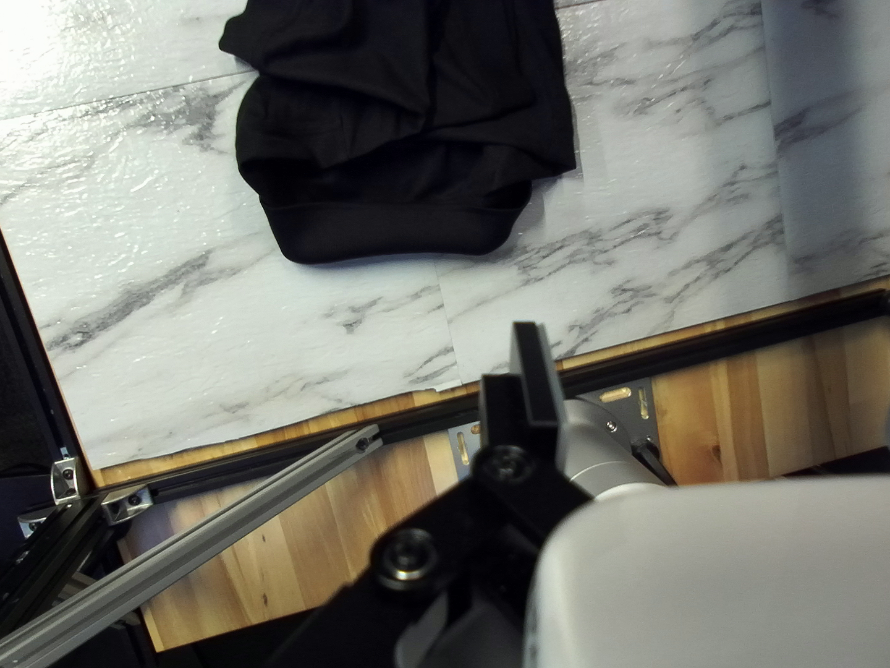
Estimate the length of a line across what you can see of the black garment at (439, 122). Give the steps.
Actual span ≈ 25.1 cm
Edges: (237, 134), (570, 115)
Span in the image = √((570 - 237)² + (134 - 115)²) = 334 px
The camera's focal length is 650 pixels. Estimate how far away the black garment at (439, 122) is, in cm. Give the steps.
Distance from the camera = focal length · actual span / span in the image = 650 · 25.1 / 334 = 48.8 cm
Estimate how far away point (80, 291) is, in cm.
49.3
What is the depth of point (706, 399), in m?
0.598
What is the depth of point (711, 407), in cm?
60.1
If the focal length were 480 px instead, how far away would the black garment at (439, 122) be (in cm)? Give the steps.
Distance from the camera = focal length · actual span / span in the image = 480 · 25.1 / 334 = 36.1 cm
